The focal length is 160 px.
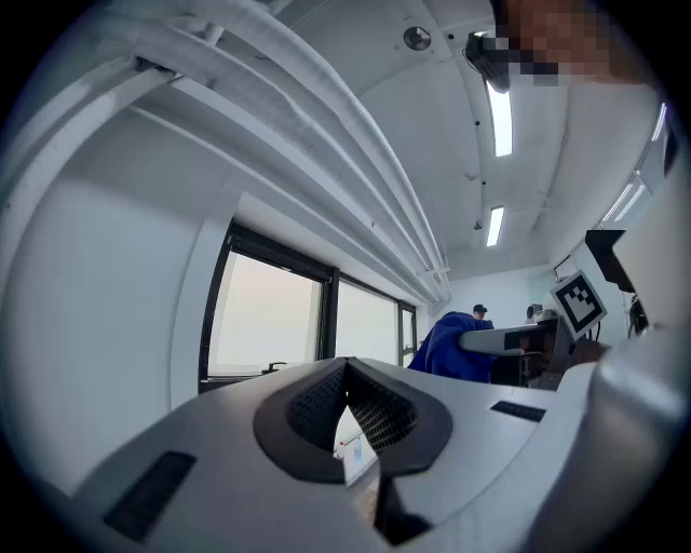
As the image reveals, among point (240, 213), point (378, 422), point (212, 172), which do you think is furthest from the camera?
point (240, 213)

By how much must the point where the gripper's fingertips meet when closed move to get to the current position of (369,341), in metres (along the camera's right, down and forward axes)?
(0.248, 0.688, 1.662)

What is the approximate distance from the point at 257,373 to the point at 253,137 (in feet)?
4.20

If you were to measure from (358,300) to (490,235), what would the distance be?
2.73 m

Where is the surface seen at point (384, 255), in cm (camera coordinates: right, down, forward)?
(38.5, -22.0, 163.6)

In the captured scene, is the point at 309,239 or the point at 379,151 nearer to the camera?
the point at 379,151

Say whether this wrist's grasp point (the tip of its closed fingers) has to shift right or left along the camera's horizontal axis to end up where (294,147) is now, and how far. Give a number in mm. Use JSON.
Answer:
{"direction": "left", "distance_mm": 241}

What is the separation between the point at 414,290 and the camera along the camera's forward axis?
2.28 meters

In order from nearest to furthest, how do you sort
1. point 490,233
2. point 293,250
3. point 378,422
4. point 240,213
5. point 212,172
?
point 378,422, point 212,172, point 240,213, point 293,250, point 490,233

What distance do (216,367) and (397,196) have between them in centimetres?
143.1

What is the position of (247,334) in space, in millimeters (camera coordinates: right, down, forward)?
(-598, 347, 864)

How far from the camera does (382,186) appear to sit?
888 millimetres

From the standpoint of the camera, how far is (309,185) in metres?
0.87

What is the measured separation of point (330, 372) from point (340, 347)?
143.2 centimetres

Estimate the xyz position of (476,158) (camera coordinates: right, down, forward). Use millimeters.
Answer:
(1677, -1542, 1498)

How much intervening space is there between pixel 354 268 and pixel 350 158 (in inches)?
35.34

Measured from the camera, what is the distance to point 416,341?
9.600 feet

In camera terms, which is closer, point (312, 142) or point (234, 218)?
point (312, 142)

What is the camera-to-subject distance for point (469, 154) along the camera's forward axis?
4.886 feet

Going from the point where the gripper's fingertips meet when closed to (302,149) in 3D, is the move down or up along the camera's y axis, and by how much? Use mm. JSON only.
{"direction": "up", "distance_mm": 615}

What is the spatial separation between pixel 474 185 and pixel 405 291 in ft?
6.40

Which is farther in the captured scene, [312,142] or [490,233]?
[490,233]

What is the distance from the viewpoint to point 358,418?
8.7 cm

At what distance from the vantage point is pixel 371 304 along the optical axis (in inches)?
77.77

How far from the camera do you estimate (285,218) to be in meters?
0.83

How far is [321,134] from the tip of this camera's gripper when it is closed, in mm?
847

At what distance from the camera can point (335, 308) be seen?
136.7 centimetres
